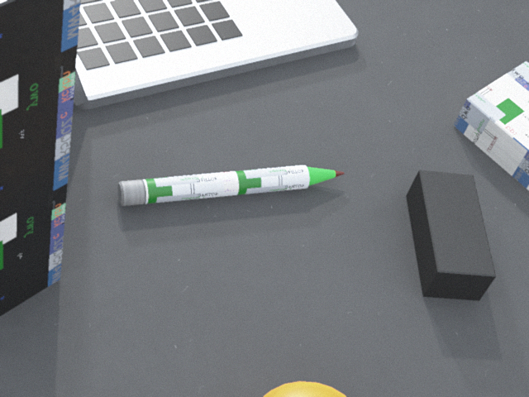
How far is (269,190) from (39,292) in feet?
0.490

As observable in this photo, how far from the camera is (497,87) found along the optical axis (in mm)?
658

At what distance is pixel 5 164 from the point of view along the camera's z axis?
1.377 feet

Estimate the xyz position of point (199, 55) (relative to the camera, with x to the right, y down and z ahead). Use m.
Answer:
(-0.042, -0.092, 0.642)

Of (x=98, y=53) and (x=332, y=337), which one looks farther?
(x=98, y=53)

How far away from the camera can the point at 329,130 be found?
641 millimetres

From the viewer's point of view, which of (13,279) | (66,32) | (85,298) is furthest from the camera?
(85,298)

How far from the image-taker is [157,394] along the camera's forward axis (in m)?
0.502

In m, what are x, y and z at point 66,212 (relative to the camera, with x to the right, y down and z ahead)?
(-0.112, 0.008, 0.560)

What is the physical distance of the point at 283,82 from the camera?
660 mm

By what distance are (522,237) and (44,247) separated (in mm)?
297

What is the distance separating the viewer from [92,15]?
64.4 centimetres

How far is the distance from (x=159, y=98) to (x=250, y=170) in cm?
8.4

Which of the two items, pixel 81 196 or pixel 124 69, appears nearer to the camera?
pixel 81 196

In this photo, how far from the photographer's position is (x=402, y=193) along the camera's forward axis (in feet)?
2.033

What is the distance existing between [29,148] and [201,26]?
25.8 centimetres

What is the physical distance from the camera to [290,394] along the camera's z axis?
0.457 m

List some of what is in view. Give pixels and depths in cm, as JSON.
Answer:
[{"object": "box", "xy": [450, 236], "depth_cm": 57.0}]
